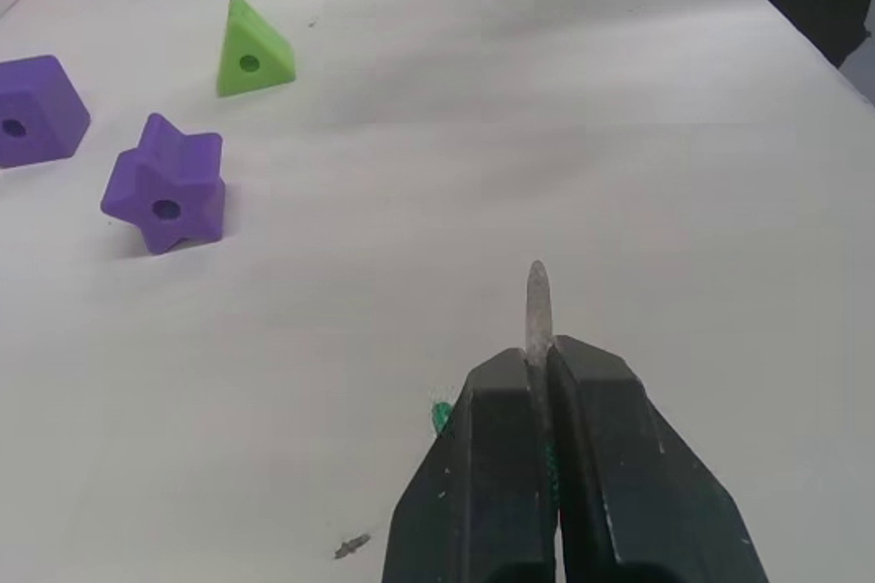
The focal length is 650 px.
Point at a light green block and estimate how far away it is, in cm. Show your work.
Location: (256, 61)
Opposite edges: (224, 46), (289, 46)
Size in the image = 289 - 224 = 65 px
Physical size ≈ 2.8 cm
Depth = focal length · physical size / size in the image = 650 · 2.8 / 65 = 28.0 cm
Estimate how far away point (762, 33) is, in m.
0.258
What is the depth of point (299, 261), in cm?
18.8
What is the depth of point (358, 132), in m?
0.235
